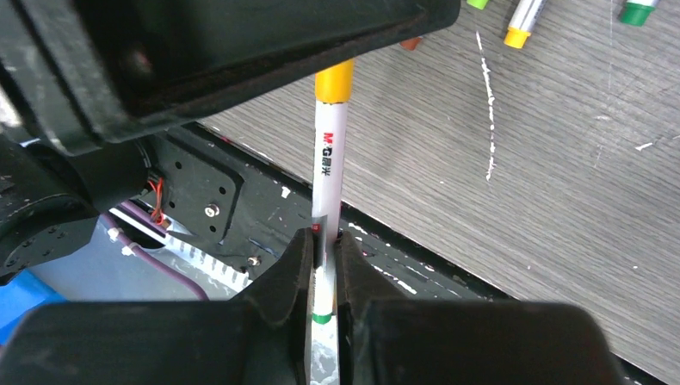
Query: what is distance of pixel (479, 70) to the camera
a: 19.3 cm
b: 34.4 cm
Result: a: 19.3 cm
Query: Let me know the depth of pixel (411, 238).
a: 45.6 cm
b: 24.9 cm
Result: b: 24.9 cm
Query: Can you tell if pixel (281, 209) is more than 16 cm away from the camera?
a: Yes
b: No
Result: a: Yes
